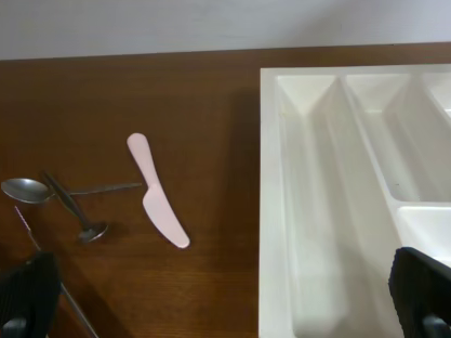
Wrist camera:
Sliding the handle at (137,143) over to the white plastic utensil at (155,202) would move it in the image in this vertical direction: down.
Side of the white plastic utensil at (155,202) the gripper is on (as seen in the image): right
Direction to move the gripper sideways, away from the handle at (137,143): right.
